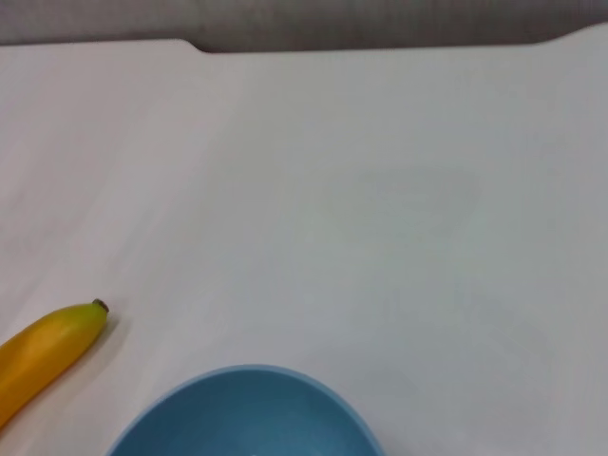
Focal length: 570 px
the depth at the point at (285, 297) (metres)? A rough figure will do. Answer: 0.37
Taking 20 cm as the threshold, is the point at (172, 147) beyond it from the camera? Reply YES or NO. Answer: YES.
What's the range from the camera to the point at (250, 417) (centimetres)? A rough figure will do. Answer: 30
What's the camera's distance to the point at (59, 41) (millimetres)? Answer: 670
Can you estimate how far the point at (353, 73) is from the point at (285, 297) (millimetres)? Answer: 214
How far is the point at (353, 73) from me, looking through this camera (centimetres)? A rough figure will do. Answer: 48
